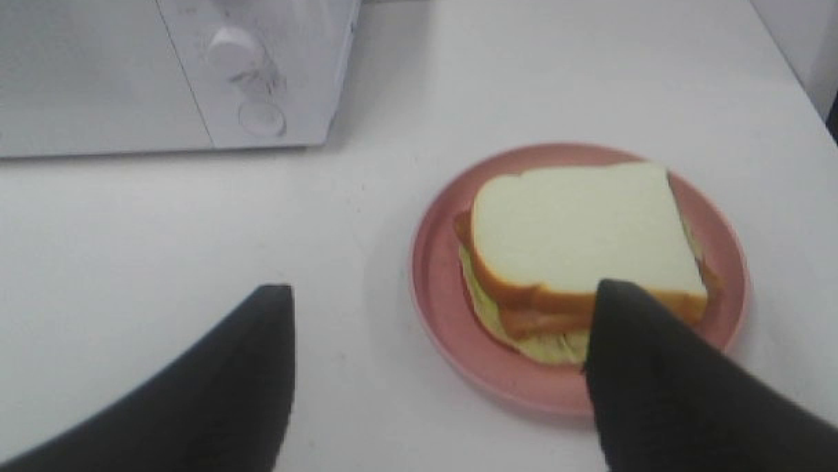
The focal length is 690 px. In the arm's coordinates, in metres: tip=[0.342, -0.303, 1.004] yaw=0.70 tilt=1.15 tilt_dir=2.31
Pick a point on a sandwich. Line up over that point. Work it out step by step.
Sandwich: at (579, 228)
Spot straight below the gripper: below the image
Gap right in the image ≈ 0.075 m
Gap up in the image ≈ 0.202 m
Image right, in the arm's axes = (cos(yaw), sin(yaw)) = (cos(0.70), sin(0.70)) = (0.765, 0.644)
Image up, in the arm's axes = (-sin(yaw), cos(yaw)) = (-0.644, 0.765)
Move = gap right × image right + gap up × image up = 0.075 × (0.765, 0.644) + 0.202 × (-0.644, 0.765) = (-0.073, 0.203) m
New position = tip + move = (0.342, -0.303) + (-0.073, 0.203) = (0.269, -0.100) m
Length of the move = √((-0.073)² + 0.203²) = 0.216 m
Lined up before moving (within 0.02 m)? 0.216 ≥ 0.02, so no
